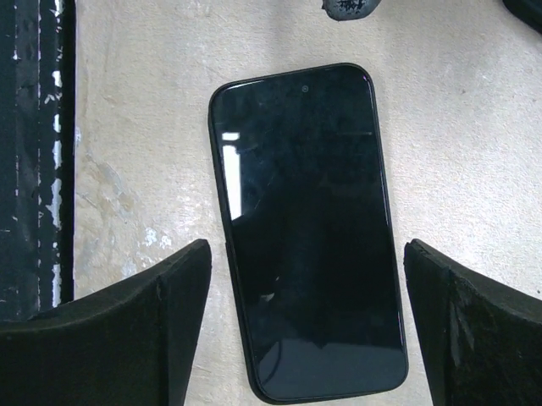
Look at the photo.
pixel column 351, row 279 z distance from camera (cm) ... 17
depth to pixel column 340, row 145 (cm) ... 17
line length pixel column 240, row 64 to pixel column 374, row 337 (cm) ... 14
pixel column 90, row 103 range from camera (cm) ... 19
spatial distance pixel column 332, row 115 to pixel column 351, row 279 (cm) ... 8
